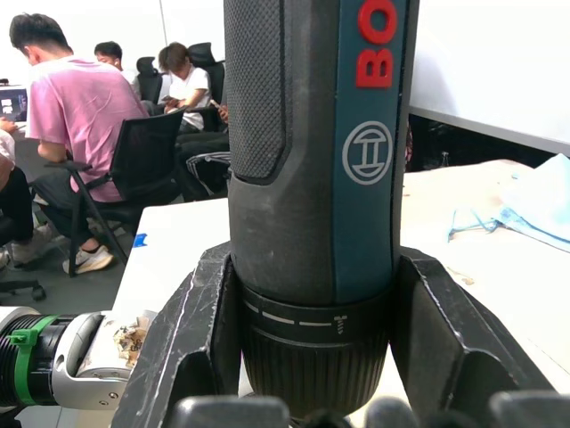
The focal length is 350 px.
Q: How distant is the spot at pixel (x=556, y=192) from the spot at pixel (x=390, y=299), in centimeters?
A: About 57.4 cm.
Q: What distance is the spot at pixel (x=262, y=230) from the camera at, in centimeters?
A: It's about 6.6 cm away.
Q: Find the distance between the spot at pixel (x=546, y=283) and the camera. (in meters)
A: Its depth is about 0.392 m.
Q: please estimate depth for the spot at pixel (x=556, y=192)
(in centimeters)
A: The spot at pixel (x=556, y=192) sits about 51.0 cm away.
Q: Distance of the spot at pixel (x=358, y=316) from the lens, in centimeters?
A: 7.2 cm.
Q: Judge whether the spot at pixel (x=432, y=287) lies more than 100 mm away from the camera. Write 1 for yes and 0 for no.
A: 0
